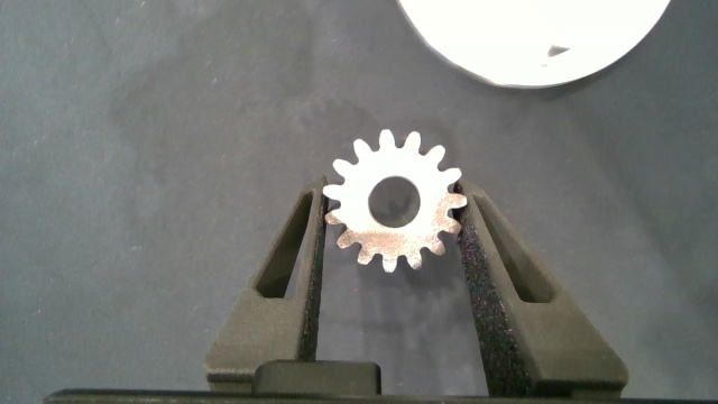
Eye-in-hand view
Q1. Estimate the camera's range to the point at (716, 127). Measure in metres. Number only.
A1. 0.185

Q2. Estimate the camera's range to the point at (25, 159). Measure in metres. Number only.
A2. 0.174

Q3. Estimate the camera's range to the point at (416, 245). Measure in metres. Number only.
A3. 0.106

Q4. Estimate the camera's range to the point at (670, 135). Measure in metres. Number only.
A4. 0.184

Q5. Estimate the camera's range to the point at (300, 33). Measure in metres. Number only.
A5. 0.175

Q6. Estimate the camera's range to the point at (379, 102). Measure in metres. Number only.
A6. 0.178

